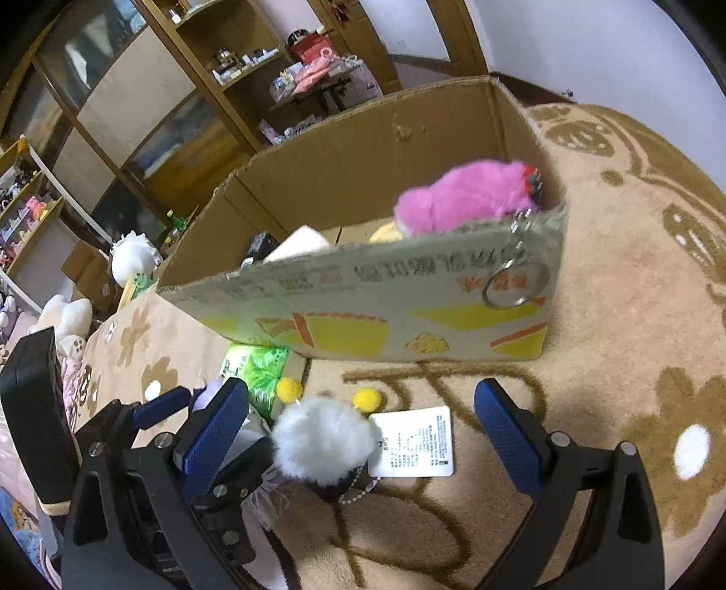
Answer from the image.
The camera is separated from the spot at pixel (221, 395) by 3.6 in.
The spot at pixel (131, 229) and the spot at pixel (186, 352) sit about 68.6 in from each other.
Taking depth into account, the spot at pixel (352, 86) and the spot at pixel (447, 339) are 55.7 in apart.
